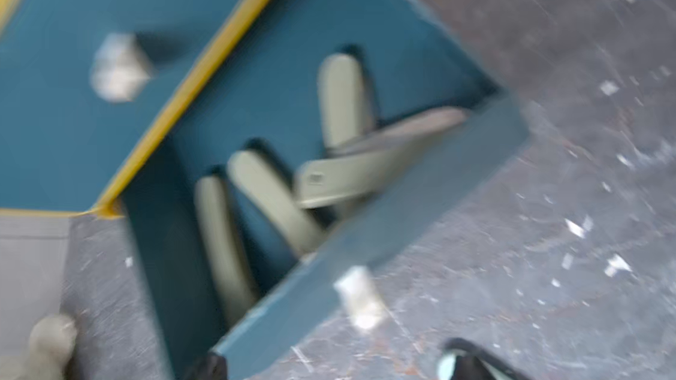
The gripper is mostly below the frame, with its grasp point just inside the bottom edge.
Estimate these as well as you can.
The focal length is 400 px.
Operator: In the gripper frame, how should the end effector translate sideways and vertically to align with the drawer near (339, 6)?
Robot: Left by 0.5 centimeters / up by 4.9 centimeters.
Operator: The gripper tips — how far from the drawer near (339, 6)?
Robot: About 18.2 centimeters.
